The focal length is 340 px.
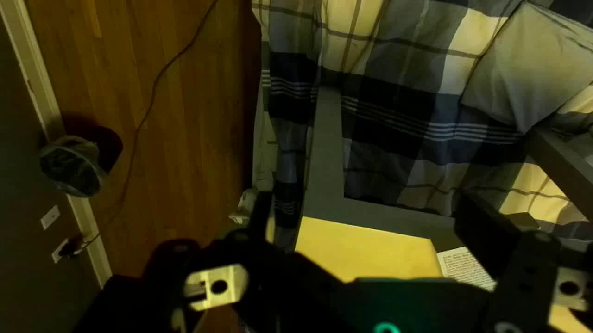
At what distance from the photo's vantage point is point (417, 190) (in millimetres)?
816

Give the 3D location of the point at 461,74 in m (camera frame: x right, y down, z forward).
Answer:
(0.320, -0.185, 0.673)

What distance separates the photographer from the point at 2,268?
151.7 centimetres

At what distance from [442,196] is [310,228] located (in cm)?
52.3

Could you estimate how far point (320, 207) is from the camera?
0.421m

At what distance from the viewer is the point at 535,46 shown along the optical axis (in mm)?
631

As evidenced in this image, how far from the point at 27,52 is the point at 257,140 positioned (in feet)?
4.224

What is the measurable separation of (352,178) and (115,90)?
4.268 feet

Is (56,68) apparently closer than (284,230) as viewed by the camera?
No

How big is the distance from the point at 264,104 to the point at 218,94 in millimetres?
787

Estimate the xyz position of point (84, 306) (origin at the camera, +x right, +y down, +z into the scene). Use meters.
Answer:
(-1.332, 0.862, 2.111)

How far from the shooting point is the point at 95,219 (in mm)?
2074

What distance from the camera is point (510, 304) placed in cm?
7.6

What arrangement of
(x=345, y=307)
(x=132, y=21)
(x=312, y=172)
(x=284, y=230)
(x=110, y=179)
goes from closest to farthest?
1. (x=345, y=307)
2. (x=312, y=172)
3. (x=284, y=230)
4. (x=132, y=21)
5. (x=110, y=179)

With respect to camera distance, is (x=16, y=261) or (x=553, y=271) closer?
(x=553, y=271)

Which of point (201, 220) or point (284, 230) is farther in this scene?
point (201, 220)

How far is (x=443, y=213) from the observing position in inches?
32.54

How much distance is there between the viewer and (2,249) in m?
1.503

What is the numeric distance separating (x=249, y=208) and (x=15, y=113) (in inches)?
46.72

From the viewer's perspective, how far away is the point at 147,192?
1.903 meters

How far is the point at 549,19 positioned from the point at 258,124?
633 millimetres

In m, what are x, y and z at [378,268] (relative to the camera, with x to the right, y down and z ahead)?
(0.100, 0.127, 0.429)

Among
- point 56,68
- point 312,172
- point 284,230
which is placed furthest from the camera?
point 56,68
